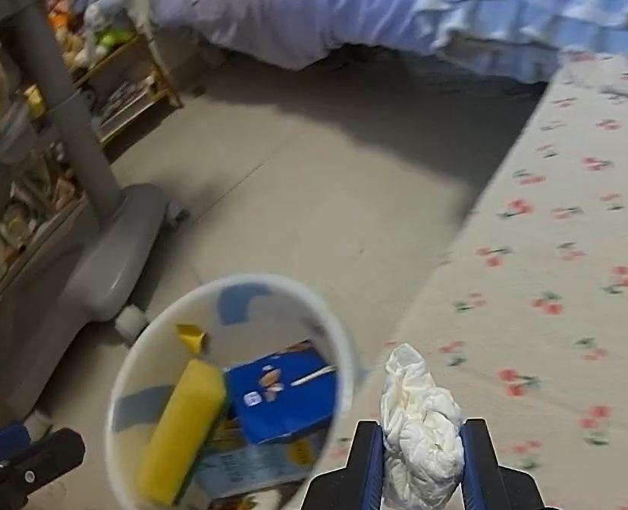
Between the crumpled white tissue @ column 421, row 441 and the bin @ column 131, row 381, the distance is 0.267 m.
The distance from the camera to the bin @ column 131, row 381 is 0.313 m.
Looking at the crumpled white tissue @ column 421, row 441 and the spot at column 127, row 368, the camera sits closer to the crumpled white tissue @ column 421, row 441.
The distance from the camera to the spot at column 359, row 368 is 0.247 m.
